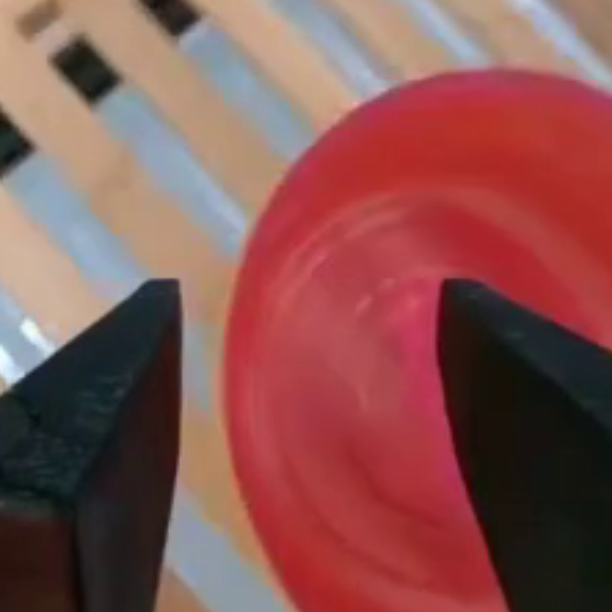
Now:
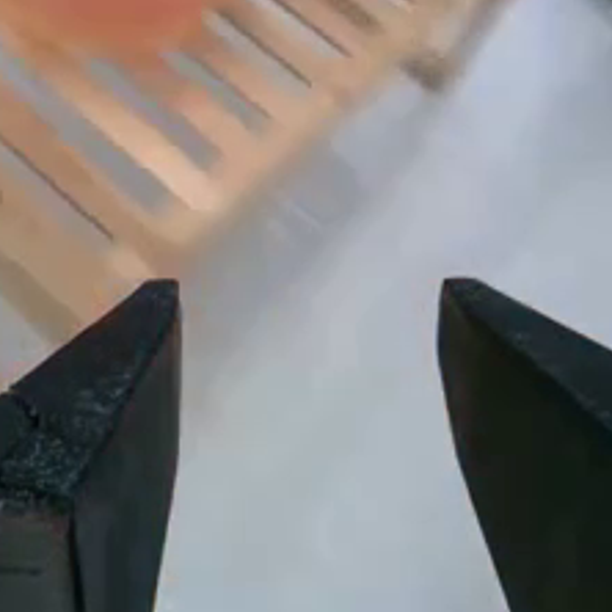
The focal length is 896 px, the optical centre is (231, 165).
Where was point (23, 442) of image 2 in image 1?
on the gripper
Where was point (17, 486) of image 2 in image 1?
on the gripper
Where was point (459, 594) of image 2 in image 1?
out of view
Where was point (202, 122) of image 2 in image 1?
out of view
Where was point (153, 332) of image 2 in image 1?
on the gripper
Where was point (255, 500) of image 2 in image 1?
out of view
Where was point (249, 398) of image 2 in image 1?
out of view
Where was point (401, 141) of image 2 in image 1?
out of view
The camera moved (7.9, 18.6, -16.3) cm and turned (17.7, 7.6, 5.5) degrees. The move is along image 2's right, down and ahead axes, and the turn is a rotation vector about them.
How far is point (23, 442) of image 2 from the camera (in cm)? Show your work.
Same point in image 1: it moves with the camera, so can't triangulate
Estimated depth: about 6.6 cm
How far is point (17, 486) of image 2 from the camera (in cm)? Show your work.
Same point in image 1: it moves with the camera, so can't triangulate
Estimated depth: about 6.0 cm
